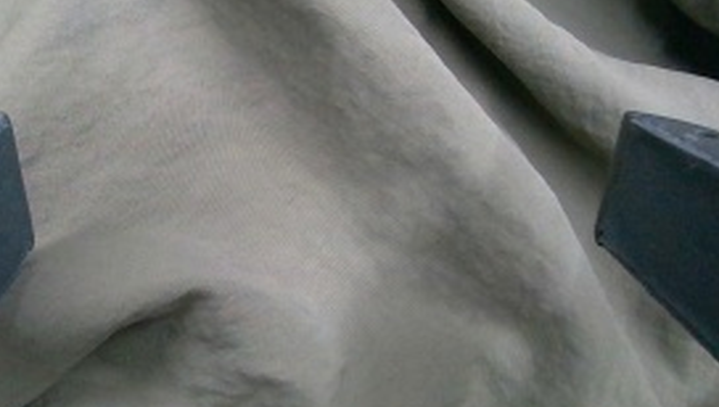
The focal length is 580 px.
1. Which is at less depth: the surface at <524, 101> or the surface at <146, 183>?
the surface at <146, 183>
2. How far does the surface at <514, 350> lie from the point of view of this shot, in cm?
11.9 cm
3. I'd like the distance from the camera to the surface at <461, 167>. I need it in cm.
11.9 cm
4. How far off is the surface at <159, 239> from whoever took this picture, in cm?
11.2 cm
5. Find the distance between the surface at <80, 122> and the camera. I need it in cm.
10.8 cm
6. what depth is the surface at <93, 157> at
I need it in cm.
10.9 cm
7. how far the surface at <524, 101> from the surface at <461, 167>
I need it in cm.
3.8 cm
